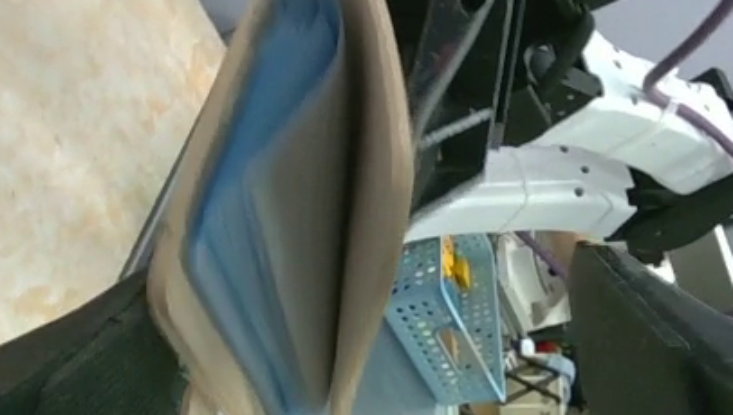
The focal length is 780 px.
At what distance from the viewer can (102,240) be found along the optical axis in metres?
0.492

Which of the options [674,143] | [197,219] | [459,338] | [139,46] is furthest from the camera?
[459,338]

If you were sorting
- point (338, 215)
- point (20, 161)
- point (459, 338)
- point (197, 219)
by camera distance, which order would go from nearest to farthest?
point (197, 219), point (338, 215), point (20, 161), point (459, 338)

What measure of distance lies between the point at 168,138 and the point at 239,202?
1.600 ft

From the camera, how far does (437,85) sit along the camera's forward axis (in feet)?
0.711

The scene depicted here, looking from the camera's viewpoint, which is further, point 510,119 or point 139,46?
point 139,46

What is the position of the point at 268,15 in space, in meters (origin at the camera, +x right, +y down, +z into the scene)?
(-0.017, -0.034, 0.137)

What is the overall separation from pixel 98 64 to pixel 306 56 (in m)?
0.443

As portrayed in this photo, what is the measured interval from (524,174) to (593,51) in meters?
0.123

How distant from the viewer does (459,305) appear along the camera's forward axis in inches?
42.90

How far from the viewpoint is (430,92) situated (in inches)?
8.51

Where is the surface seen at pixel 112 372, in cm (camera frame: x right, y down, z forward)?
(-3.5, 2.2, 10.9)

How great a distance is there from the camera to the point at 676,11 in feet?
2.457

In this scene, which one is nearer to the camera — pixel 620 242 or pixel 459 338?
pixel 620 242

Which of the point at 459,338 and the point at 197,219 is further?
the point at 459,338

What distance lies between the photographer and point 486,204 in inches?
20.52

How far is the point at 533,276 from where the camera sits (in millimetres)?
1528

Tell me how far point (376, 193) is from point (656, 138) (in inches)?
14.31

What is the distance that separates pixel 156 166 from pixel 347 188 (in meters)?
0.449

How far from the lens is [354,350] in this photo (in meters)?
0.156

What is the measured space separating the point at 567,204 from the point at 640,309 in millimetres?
429

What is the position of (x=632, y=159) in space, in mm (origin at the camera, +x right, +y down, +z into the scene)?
(165, -30, 478)

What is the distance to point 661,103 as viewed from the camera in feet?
1.485
